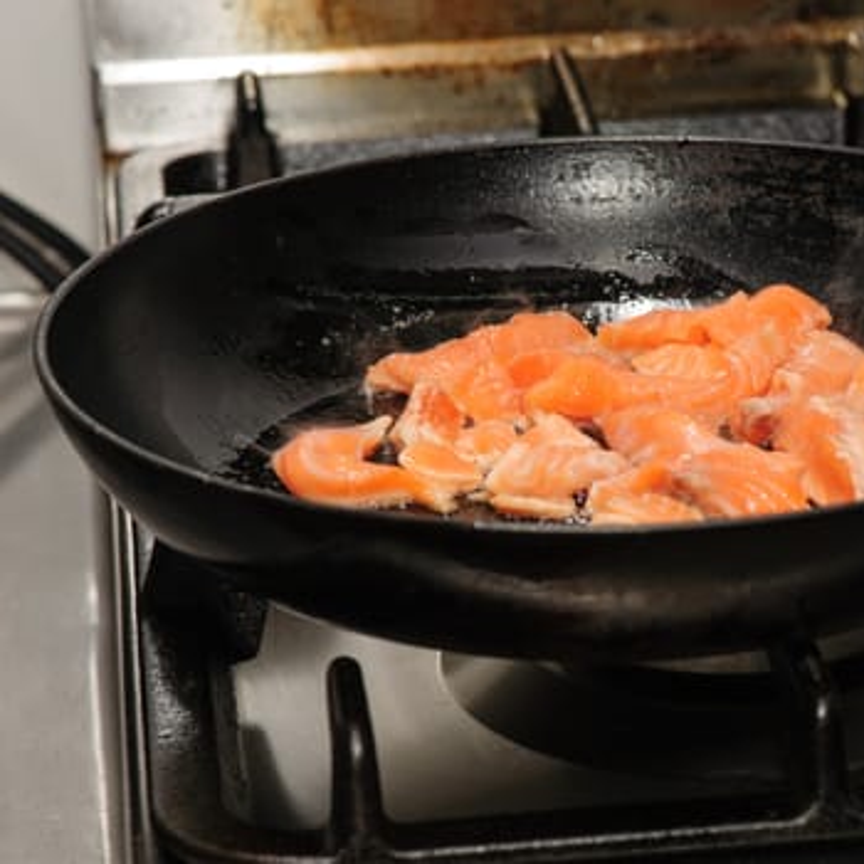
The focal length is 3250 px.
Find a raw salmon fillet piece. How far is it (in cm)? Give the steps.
Location: (620, 391)
Endpoints: (529, 388), (734, 393)
Size in the image = √((734 − 529)² + (393 − 388)²) = 205 px
True size ≈ 5.5 cm
Depth = focal length × true size ÷ size in the image = 3250 × 5.5 ÷ 205 = 87.2 cm
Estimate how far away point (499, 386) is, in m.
0.872
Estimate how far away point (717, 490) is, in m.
0.789
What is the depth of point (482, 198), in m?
0.933
